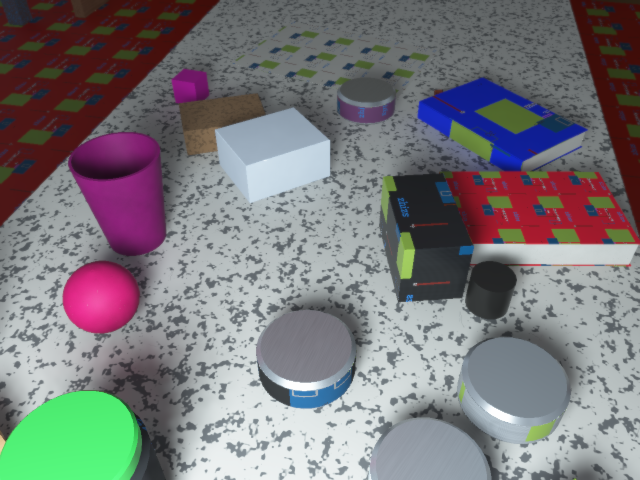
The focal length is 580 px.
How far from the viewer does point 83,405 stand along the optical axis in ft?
1.204

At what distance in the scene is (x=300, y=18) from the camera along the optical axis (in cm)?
112.6

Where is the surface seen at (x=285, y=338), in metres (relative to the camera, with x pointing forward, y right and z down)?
(0.492, -0.029, 0.084)

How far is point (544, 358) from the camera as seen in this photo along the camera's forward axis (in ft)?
1.557

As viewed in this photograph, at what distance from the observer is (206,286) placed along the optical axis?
0.587 m

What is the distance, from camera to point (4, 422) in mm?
473

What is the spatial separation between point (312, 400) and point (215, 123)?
1.396ft

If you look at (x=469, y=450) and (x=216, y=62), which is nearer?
(x=469, y=450)

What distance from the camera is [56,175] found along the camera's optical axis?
73.5 centimetres

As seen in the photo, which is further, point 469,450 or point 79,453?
point 469,450

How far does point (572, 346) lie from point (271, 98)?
0.564 meters

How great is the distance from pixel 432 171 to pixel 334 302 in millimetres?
258

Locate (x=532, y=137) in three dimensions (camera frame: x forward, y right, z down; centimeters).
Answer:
(74.5, 27.4, -13.2)

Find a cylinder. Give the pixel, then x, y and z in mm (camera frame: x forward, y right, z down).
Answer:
(490, 289), at (530, 156, 45)

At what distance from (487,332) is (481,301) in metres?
0.029

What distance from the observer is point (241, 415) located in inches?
18.77

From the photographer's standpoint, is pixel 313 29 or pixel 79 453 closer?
pixel 79 453

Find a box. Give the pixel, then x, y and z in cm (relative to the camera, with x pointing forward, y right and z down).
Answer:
(215, 117), at (76.9, -13.9, -16.3)

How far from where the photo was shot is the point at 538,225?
0.606m
